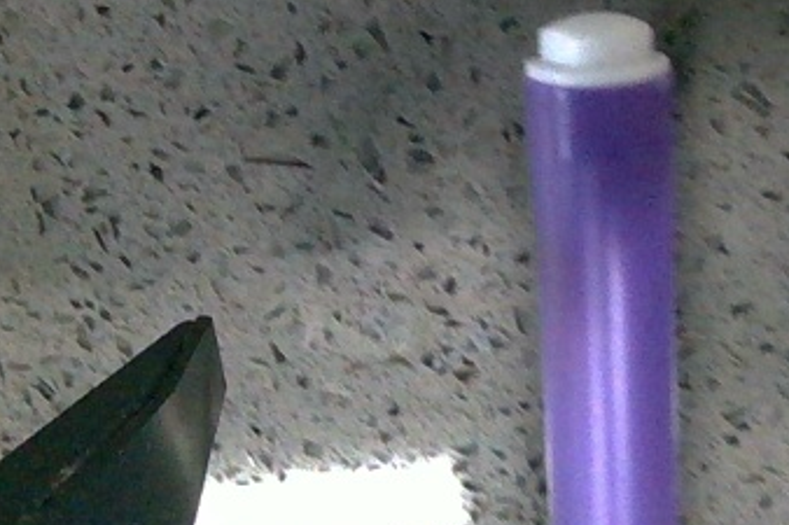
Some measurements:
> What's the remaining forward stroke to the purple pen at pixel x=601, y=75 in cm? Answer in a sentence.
Measured along the approach axis, the fingertips are short of the purple pen at pixel x=601, y=75 by 0.9 centimetres.
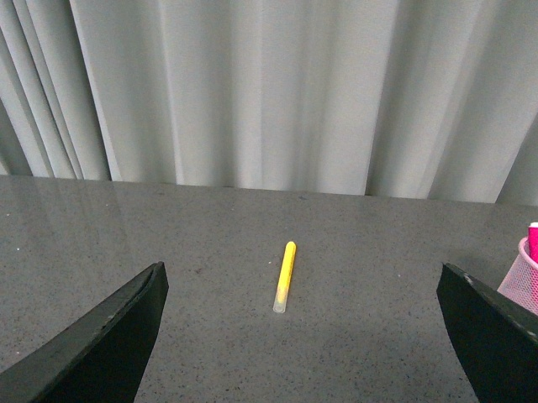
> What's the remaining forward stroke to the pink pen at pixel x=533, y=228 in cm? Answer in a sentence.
Measured along the approach axis, the fingertips are short of the pink pen at pixel x=533, y=228 by 25.1 centimetres.
